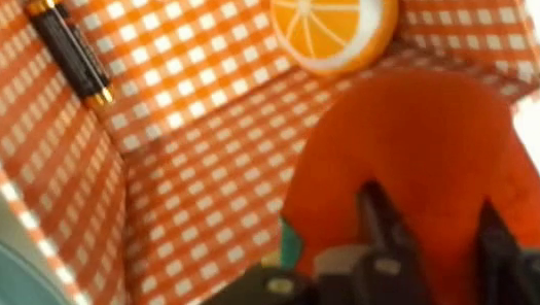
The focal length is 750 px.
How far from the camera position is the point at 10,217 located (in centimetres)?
32.9

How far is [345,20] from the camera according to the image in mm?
298

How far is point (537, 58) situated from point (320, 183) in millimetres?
125

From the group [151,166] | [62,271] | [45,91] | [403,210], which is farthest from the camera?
[151,166]

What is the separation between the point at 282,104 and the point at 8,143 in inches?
4.88

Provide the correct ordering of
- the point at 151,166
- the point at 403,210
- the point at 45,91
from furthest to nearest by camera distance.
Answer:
the point at 151,166, the point at 45,91, the point at 403,210

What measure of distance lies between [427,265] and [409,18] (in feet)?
0.615

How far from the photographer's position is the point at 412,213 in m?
0.154

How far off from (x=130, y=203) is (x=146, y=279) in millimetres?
45

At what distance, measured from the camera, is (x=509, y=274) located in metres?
0.127

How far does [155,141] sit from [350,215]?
181mm

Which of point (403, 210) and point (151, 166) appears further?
point (151, 166)

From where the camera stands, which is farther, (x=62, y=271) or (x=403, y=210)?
(x=62, y=271)

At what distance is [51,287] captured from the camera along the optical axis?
307mm

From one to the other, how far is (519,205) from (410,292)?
51mm

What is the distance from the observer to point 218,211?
0.286 m

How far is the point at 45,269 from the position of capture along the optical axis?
32.7 cm

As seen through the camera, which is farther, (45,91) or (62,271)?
(45,91)

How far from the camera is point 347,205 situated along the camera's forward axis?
166 millimetres

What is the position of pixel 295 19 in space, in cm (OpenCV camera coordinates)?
(1.0, -5.4, 30.6)

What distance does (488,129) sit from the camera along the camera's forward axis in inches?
6.40

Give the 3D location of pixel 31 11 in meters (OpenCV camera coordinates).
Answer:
(-0.093, -0.055, 0.296)

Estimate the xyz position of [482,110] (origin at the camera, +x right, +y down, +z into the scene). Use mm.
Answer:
(47, -9, 166)
